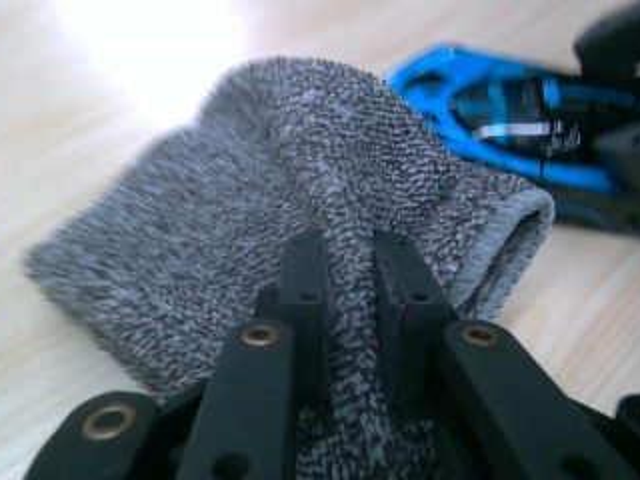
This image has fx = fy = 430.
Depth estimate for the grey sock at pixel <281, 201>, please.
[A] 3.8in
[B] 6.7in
[A] 3.8in
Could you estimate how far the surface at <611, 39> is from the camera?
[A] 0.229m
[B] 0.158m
[B] 0.158m
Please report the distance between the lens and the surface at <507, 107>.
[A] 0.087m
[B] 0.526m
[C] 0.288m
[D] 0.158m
[D] 0.158m
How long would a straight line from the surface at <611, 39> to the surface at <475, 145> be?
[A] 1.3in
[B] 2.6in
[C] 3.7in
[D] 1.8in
[B] 2.6in
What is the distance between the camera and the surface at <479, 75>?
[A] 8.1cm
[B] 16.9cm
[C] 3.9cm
[B] 16.9cm
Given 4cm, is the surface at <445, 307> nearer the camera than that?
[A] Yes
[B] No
[B] No
